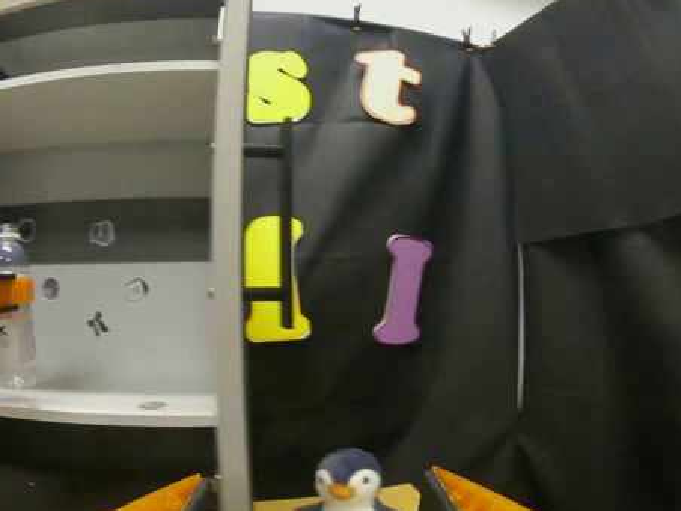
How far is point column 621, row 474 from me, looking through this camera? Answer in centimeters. About 80.9 cm from the camera.
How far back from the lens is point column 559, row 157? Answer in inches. Looks like 44.5 in.
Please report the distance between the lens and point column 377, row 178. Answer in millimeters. About 1161 mm from the camera.
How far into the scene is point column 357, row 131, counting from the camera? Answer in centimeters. I'd say 116.2 cm.
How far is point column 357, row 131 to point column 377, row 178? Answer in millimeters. Looks like 153 mm.
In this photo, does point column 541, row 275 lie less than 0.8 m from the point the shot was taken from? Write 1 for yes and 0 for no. 0
